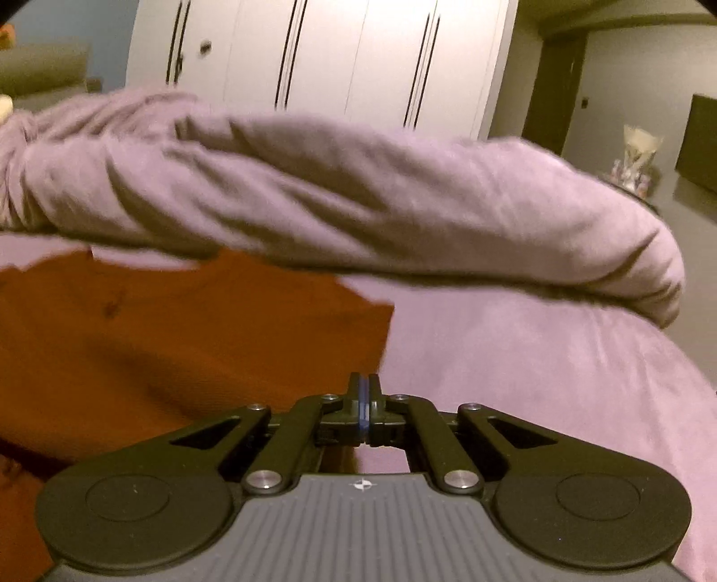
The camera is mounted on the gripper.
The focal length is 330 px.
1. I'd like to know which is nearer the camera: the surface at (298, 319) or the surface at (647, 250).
the surface at (298, 319)
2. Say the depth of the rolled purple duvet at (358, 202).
0.323 metres
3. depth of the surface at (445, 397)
0.222 metres
